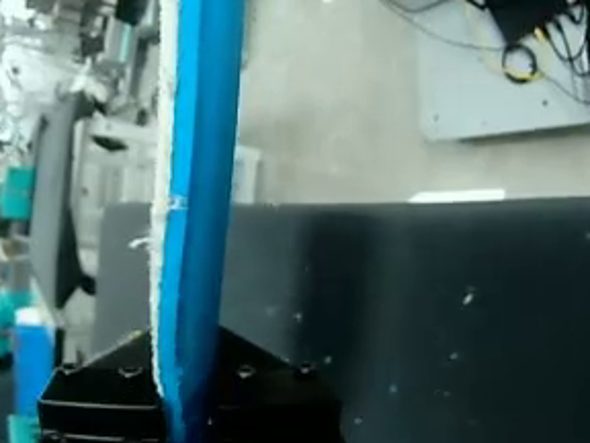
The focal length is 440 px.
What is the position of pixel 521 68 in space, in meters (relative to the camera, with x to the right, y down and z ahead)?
(0.490, -0.290, 0.778)

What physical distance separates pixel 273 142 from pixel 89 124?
26.50 inches

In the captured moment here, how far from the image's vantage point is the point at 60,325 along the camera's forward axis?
127.3cm

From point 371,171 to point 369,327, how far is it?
1009 mm

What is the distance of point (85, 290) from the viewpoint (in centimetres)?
128.2

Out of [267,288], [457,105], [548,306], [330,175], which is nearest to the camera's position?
[548,306]

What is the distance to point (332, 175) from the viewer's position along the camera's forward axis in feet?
4.384

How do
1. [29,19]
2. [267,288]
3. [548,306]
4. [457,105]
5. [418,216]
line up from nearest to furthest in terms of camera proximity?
[548,306]
[418,216]
[267,288]
[457,105]
[29,19]

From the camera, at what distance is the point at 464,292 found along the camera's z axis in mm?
196

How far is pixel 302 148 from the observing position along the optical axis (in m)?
1.460

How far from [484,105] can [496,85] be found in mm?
53

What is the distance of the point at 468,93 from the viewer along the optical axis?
0.886 m

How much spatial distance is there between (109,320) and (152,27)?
1.933 meters

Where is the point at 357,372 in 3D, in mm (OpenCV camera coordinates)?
(39, 87, 241)

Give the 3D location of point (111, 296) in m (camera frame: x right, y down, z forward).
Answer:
(-0.281, 0.123, 0.630)

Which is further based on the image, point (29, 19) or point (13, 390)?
point (29, 19)

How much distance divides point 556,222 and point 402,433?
12.9cm

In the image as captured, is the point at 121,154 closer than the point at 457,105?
No

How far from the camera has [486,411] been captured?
17.6 centimetres

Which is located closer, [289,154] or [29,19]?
[289,154]

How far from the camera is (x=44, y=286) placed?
1.416 m

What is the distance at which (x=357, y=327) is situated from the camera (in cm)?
24.6

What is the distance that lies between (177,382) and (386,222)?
0.180 metres
